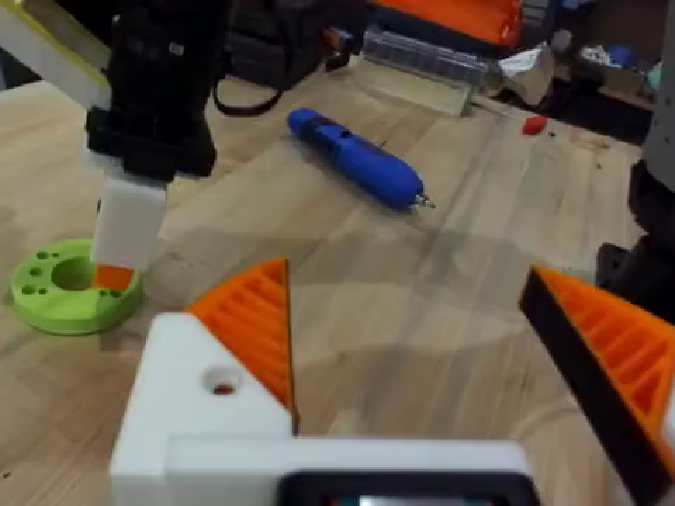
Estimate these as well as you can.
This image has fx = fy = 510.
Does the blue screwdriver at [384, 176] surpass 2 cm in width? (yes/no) yes
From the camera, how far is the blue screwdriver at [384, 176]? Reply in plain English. It's roughly 53.8 cm from the lens.
